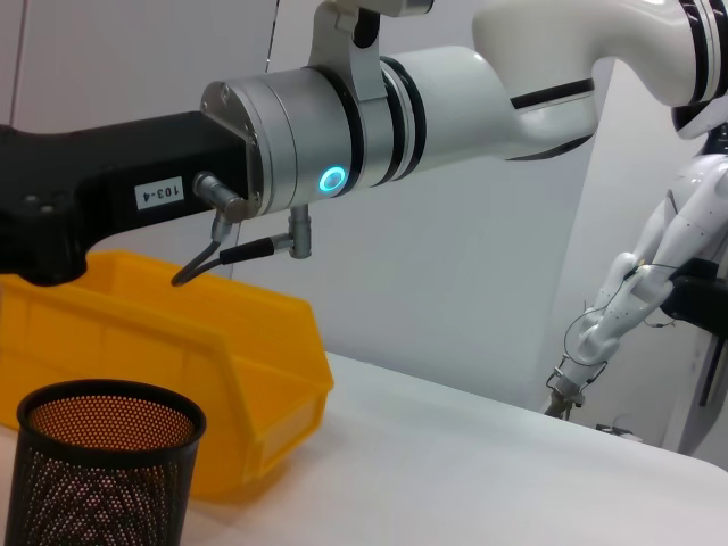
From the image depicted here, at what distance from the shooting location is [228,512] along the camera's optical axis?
0.459m

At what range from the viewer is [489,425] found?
714 millimetres

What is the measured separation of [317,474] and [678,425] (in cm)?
183.5

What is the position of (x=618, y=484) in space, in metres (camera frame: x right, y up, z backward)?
(0.238, -0.189, -0.635)

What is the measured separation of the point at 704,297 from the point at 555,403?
49.0cm

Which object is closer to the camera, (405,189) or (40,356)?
(40,356)

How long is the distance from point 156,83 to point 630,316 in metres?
1.490

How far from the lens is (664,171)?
7.641 feet

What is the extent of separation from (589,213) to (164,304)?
2.080 m

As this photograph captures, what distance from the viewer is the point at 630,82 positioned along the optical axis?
2322 millimetres

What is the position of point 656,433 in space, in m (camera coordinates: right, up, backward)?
(1.022, -0.539, -2.378)

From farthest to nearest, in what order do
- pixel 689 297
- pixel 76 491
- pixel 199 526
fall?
pixel 689 297
pixel 199 526
pixel 76 491

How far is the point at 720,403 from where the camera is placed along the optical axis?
1.983 m

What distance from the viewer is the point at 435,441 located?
64.6 cm

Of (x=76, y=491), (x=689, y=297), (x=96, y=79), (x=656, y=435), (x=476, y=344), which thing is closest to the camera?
(x=76, y=491)

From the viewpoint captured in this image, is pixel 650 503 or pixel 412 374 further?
pixel 412 374

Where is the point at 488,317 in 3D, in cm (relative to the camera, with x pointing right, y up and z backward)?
(15.9, -5.1, -83.1)

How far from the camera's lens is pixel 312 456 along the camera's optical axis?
563 mm

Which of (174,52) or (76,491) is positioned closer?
(76,491)

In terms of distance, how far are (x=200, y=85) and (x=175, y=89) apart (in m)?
0.048

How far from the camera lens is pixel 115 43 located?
57.9 cm

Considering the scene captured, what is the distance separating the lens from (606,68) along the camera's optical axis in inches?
30.91

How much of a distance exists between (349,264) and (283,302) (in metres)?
0.317
